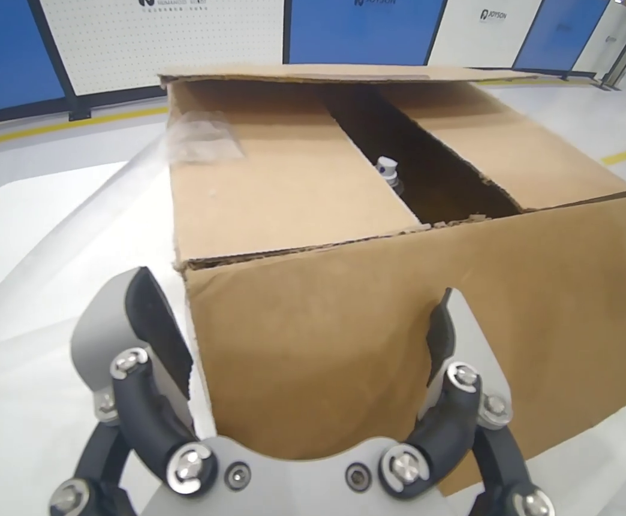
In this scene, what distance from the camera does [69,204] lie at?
351 millimetres

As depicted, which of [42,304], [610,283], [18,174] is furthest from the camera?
[18,174]

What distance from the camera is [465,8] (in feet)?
8.536

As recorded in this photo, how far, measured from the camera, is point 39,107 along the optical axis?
1.671 meters

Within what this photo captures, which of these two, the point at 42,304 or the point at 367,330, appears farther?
the point at 42,304

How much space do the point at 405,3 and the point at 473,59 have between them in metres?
1.173

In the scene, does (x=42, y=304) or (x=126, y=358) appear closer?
(x=126, y=358)

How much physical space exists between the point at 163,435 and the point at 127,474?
7.40 inches

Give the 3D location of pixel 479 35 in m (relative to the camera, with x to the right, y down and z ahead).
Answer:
(1.663, -2.234, 2.880)

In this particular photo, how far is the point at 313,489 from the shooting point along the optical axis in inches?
2.12

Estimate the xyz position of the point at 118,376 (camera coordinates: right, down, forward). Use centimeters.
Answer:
(-5.5, 3.3, 7.4)

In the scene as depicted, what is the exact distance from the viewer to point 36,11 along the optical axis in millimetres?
1389

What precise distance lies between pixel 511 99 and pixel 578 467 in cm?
377.0

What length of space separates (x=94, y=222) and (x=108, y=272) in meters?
0.091

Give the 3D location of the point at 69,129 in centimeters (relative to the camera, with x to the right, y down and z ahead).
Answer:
(-152.6, -81.0, 169.3)

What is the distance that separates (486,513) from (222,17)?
2.514m

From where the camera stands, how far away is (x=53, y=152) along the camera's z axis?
152.7cm

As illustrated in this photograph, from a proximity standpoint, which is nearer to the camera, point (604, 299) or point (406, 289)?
point (406, 289)

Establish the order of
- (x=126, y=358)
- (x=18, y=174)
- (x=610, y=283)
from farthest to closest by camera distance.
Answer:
(x=18, y=174)
(x=610, y=283)
(x=126, y=358)

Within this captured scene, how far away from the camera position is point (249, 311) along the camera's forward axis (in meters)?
0.107

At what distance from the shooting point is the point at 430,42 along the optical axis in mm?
2721

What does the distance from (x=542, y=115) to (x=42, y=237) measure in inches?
148.75

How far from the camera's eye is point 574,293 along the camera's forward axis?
0.496ft
